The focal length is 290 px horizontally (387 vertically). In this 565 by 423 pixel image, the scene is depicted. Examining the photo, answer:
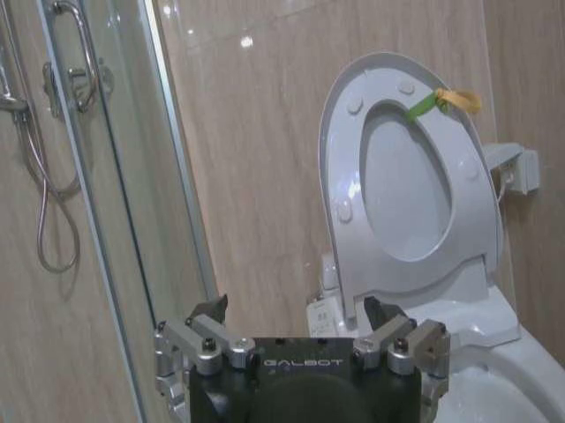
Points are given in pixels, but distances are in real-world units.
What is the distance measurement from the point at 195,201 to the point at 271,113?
1.154 ft

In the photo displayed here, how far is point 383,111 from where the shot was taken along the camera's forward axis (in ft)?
2.404

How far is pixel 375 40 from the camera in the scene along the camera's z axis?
974 mm

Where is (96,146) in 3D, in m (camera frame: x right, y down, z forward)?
(-0.378, -0.102, 0.577)

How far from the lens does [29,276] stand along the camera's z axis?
1.038m

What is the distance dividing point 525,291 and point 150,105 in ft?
4.271

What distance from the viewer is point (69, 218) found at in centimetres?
102.9

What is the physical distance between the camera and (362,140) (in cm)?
71.9

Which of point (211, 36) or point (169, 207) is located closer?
point (169, 207)

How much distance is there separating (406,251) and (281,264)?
0.440 m

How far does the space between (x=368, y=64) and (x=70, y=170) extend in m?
1.026

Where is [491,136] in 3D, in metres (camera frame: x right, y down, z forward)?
(0.707, -0.199, 0.967)

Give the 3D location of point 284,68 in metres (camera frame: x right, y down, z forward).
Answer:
(0.002, -0.377, 0.988)

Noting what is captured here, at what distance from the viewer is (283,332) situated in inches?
39.43

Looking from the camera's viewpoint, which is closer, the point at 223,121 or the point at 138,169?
the point at 138,169

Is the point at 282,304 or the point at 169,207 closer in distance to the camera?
the point at 169,207

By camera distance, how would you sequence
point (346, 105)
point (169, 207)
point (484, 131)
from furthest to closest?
point (484, 131)
point (169, 207)
point (346, 105)

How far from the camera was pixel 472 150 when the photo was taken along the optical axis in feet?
2.145

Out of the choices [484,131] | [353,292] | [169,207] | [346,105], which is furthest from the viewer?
[484,131]

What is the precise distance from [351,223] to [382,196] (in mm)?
130

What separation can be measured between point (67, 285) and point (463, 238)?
126.7cm

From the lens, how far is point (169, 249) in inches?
31.26

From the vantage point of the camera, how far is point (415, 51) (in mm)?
969
